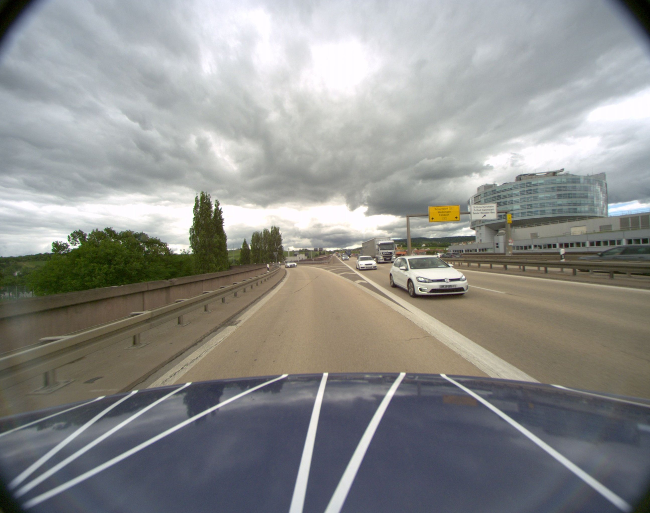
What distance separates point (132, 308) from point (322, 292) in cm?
703

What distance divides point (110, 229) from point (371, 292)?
47.3m

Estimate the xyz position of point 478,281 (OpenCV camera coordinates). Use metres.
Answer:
(7.44, 1.12, 11.16)

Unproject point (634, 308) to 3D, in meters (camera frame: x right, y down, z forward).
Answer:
(7.50, 1.20, 5.55)

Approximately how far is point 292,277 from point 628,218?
275 ft

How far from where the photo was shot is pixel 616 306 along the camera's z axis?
5.81 metres

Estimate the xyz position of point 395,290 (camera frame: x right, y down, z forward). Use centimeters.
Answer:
(308, 140, 1012)

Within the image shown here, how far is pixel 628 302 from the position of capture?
20.0 feet

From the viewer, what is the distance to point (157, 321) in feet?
13.7

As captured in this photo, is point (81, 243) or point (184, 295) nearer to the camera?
point (184, 295)

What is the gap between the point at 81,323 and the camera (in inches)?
165

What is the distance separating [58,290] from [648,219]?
110m

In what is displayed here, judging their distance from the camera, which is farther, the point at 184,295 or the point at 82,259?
the point at 82,259

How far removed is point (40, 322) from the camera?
357cm

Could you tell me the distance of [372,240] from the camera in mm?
37216

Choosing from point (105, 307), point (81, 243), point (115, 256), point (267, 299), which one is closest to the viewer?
point (105, 307)

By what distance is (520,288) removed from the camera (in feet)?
29.1

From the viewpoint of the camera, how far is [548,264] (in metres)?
11.0

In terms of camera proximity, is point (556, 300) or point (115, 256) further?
point (115, 256)

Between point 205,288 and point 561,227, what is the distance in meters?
94.0

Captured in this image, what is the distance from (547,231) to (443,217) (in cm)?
6162

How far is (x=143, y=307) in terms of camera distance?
568 centimetres

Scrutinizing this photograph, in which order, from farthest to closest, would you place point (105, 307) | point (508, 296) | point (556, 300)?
point (508, 296) → point (556, 300) → point (105, 307)
